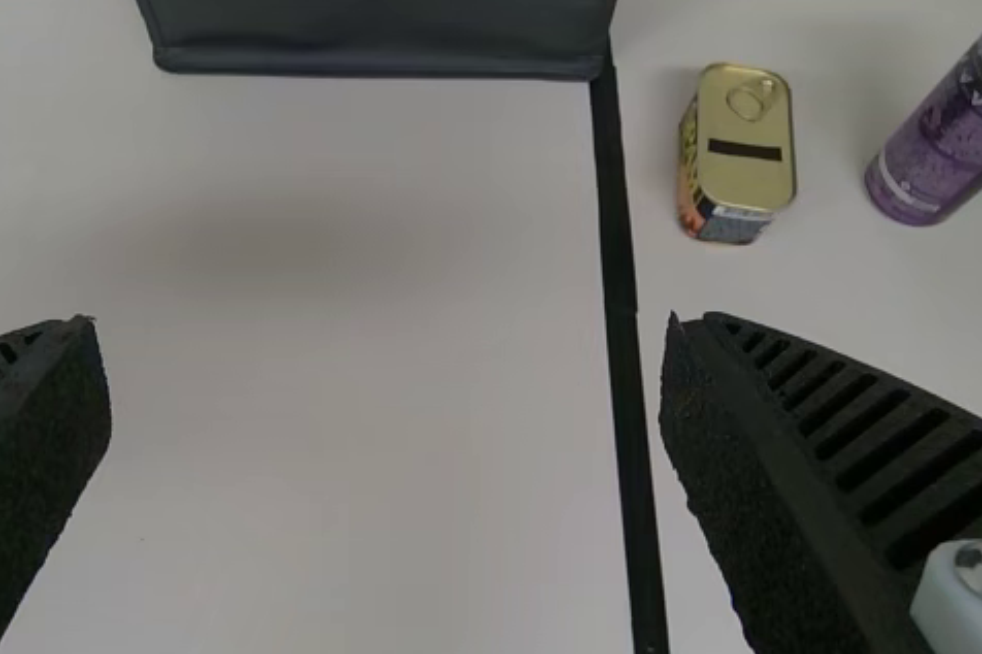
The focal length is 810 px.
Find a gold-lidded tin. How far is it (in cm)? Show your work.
Location: (737, 131)
Edges: (737, 67), (737, 242)
Span in the image = 242 − 67 = 175 px
Physical span ≈ 10.6 cm
Distance from the camera = focal length × physical span / span in the image = 810 × 10.6 / 175 = 49.1 cm
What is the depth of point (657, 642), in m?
0.396
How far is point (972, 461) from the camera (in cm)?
7.8
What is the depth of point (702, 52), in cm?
55.1
